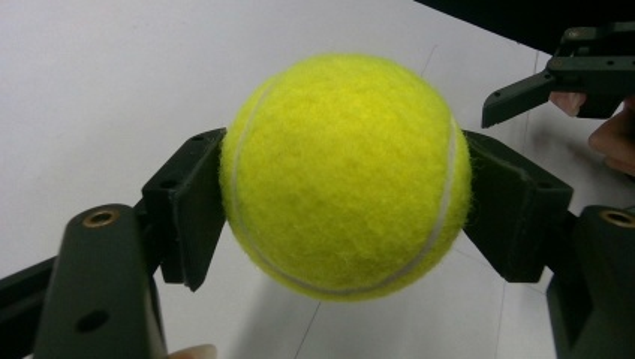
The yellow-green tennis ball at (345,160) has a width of 6.7 centimeters.
